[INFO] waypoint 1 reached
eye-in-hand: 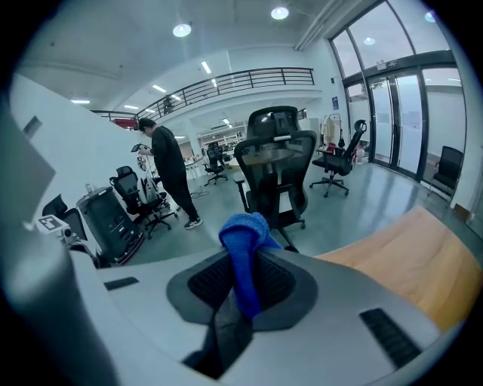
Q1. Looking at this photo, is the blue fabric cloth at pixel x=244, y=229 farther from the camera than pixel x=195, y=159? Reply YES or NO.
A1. NO

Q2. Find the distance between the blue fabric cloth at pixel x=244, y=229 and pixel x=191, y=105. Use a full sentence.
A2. The estimated distance from pixel x=191, y=105 to the blue fabric cloth at pixel x=244, y=229 is 5.06 m.

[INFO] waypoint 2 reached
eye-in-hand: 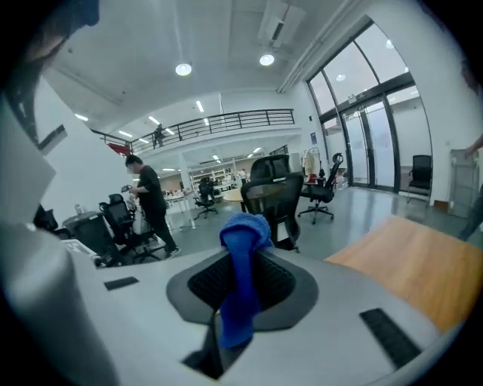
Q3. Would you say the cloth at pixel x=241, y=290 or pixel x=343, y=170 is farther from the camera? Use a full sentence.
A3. Between pixel x=343, y=170 and the cloth at pixel x=241, y=290, the one that lies farther from the camera is pixel x=343, y=170.

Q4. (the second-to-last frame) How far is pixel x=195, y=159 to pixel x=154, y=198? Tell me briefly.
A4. Between pixel x=195, y=159 and pixel x=154, y=198, the distance is 2.43 m.

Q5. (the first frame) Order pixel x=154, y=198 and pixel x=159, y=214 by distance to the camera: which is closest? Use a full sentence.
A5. Comparing pixel x=154, y=198 and pixel x=159, y=214, the smaller distance from the camera belongs to pixel x=154, y=198.

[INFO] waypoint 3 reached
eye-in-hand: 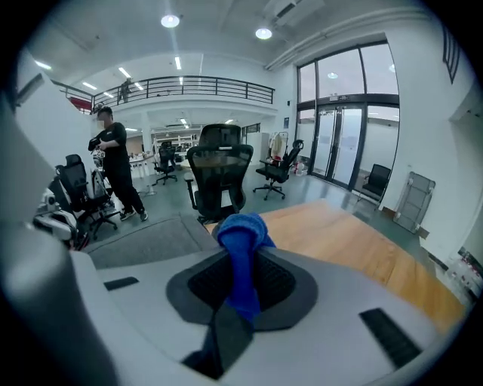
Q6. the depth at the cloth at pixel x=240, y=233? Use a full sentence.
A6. Seen from the camera, the cloth at pixel x=240, y=233 lies at a depth of 0.10 m.

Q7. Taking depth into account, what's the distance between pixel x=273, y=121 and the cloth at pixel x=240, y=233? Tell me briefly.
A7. Straight-line distance, pixel x=273, y=121 to the cloth at pixel x=240, y=233: 6.02 m.

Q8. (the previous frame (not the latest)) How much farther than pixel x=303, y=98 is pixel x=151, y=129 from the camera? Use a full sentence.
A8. Along the optical axis, pixel x=151, y=129 lies beyond pixel x=303, y=98 by 1.15 m.

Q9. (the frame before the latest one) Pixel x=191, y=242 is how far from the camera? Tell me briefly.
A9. The camera is separated from pixel x=191, y=242 by 1.99 m.

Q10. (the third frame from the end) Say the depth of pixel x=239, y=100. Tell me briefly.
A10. Pixel x=239, y=100 sits 3.60 m from the camera.

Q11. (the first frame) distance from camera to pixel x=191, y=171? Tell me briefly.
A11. The distance from the camera to pixel x=191, y=171 is 4.13 m.

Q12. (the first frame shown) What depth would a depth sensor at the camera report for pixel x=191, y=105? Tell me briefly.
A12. Pixel x=191, y=105 sits 3.52 m from the camera.

